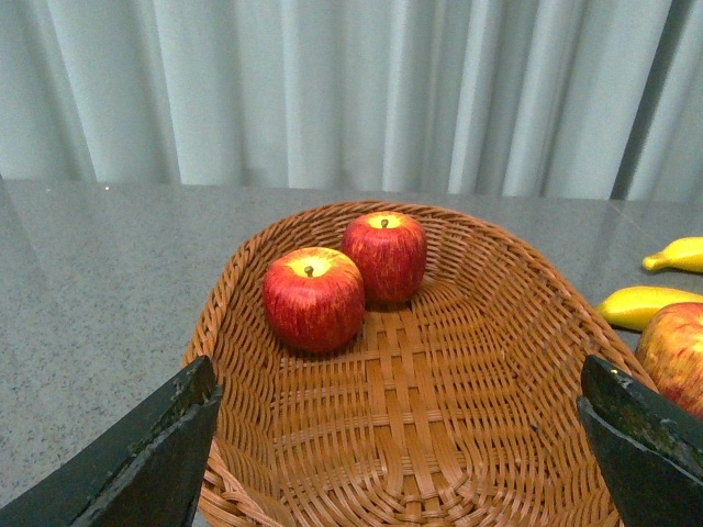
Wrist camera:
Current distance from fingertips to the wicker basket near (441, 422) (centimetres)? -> 17.9 cm
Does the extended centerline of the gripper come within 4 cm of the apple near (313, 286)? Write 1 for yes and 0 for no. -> 0
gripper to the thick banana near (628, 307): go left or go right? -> right
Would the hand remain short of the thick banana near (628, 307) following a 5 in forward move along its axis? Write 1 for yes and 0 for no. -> 1
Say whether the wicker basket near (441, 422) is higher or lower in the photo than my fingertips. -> lower
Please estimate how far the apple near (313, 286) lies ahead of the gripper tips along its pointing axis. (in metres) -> 0.160 m
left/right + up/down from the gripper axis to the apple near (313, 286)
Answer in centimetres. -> left 3.3 cm, down 7.9 cm
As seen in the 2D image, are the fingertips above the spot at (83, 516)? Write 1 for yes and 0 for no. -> 1
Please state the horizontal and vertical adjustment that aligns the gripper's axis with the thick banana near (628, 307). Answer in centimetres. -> right 21.7 cm, down 13.4 cm
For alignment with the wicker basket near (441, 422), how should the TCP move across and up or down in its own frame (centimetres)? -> right 4.5 cm, down 13.9 cm
